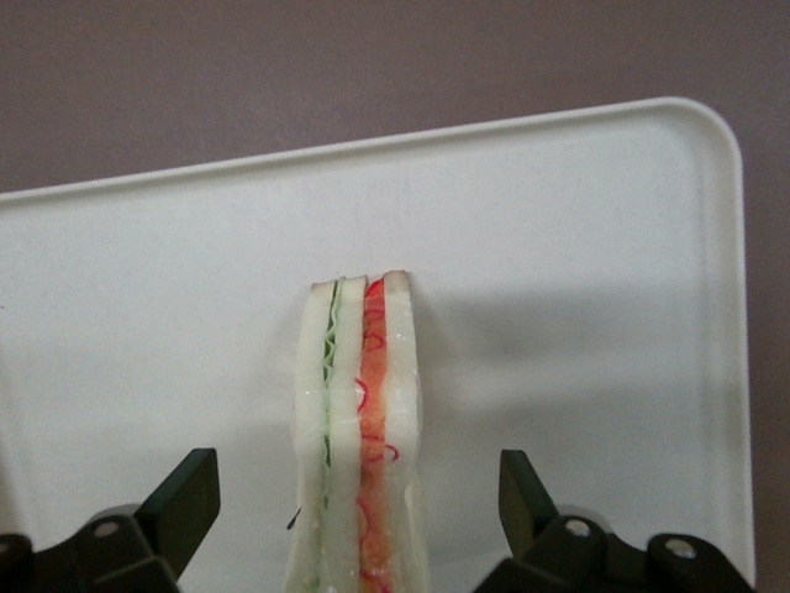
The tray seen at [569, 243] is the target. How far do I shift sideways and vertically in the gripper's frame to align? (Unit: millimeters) 93 to the right, then 69 up
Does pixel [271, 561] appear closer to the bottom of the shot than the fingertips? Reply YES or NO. YES
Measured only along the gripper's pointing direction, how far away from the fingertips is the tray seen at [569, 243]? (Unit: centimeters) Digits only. 7.3
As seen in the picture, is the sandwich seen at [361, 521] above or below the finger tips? below
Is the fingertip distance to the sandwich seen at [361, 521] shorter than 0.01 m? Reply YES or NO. NO
